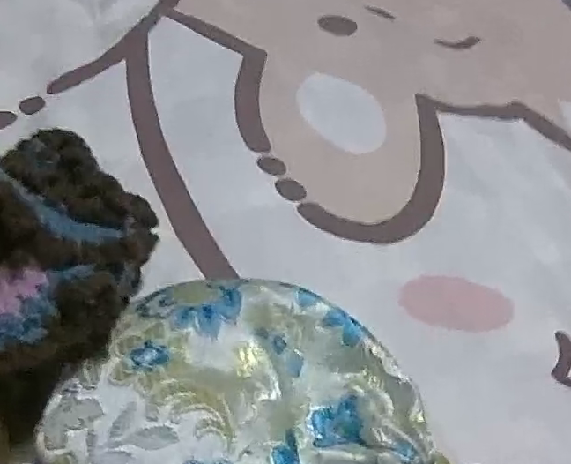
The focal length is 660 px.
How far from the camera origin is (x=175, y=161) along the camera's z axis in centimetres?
25.5

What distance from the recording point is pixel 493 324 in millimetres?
226

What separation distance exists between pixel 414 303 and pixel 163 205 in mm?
96

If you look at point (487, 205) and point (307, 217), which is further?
point (487, 205)

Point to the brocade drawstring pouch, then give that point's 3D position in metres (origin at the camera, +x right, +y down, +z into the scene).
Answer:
(242,436), at (-0.009, 0.043, 0.135)

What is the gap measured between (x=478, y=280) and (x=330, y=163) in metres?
0.078

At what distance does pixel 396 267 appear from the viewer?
237 mm

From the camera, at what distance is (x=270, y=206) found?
24.6 centimetres

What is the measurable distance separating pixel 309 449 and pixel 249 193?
12.9 cm

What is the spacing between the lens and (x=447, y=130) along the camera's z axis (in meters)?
0.315

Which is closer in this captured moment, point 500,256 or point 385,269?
point 385,269

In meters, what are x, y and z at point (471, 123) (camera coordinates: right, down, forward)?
(0.095, -0.057, 0.326)

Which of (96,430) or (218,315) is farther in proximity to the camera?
(218,315)

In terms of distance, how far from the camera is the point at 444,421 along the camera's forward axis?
0.622 feet

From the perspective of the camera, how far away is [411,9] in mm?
424

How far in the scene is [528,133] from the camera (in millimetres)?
333

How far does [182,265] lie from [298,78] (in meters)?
0.142

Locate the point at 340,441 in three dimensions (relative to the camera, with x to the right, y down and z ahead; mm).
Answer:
(13, 47, 142)
